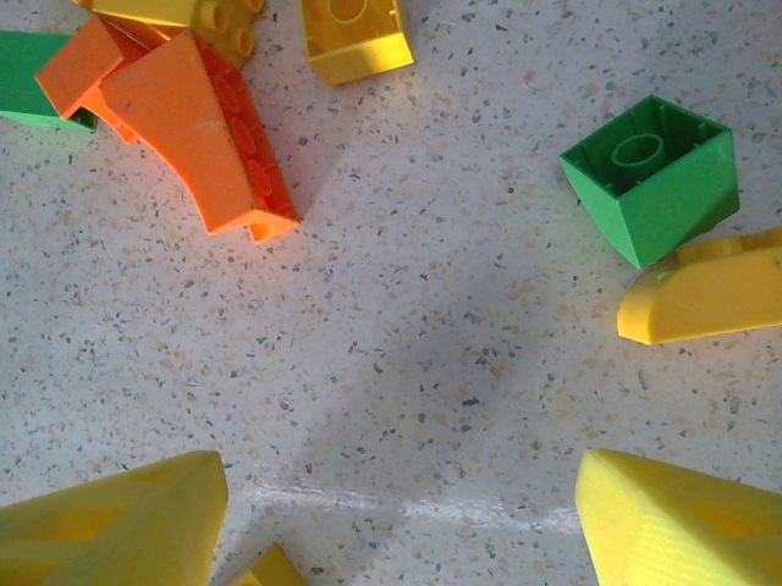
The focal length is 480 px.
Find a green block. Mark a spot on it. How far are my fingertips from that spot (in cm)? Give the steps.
Where the fingertips would meet: pixel (399, 475), depth ≈ 9.3 cm
Green block: pixel (653, 176), depth ≈ 12.0 cm
Ahead = object depth - fingertip depth = 12.0 - 9.3 = 2.7 cm
Right of the fingertips ≈ 6.4 cm
Down from the fingertips ≈ -6.5 cm
Total distance = sqrt(ahead^2 + right^2 + down^2) = sqrt(2.7^2 + 6.4^2 + (-6.5)^2) = 9.5 cm
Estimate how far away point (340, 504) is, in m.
0.17
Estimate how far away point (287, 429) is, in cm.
17.7
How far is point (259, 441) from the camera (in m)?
0.18
